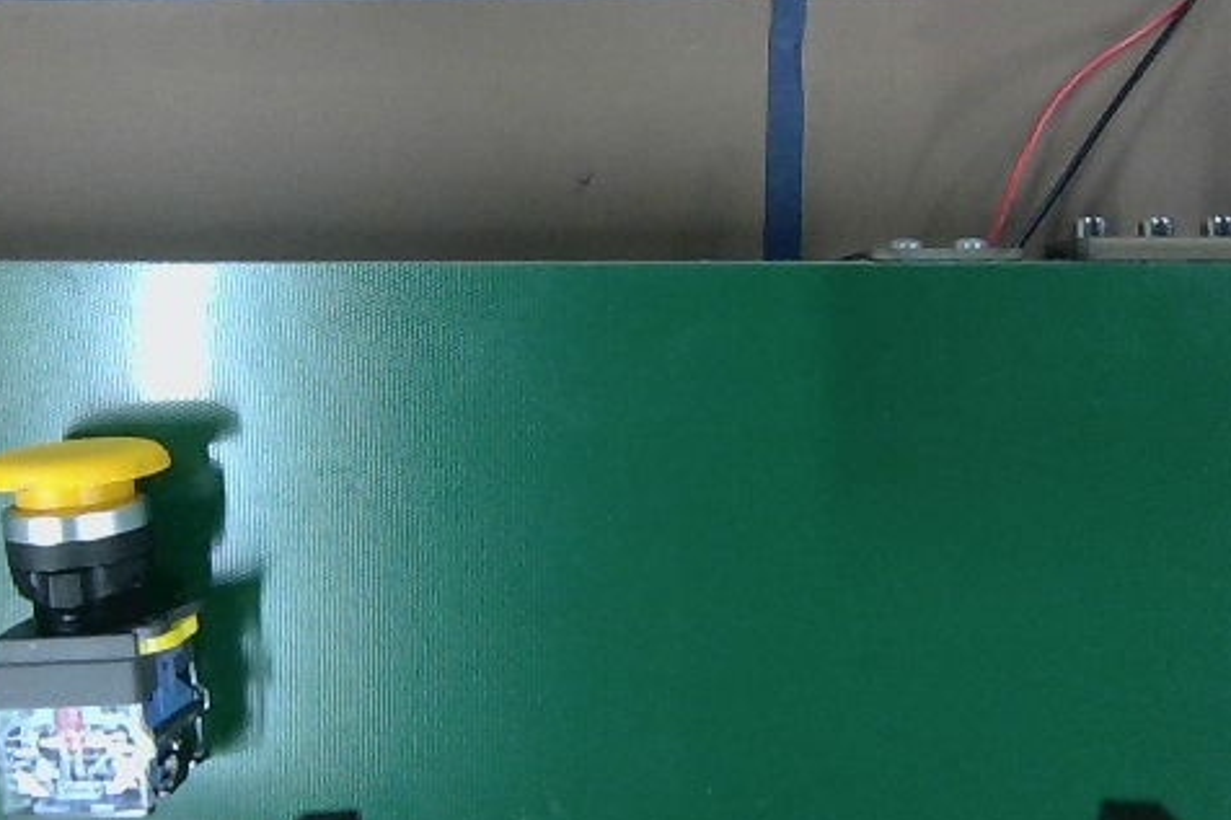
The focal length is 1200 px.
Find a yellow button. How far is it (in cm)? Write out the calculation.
Location: (86, 477)
Edge pixels: (69, 442), (73, 509)
Span in the image = sqrt((73 - 69)**2 + (509 - 442)**2) = 67 px
Real span ~ 1.5 cm
Distance = focal length * real span / span in the image = 1200 * 1.5 / 67 = 26.9 cm
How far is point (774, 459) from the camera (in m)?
0.268
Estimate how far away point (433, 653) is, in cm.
27.5
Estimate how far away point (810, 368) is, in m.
0.266
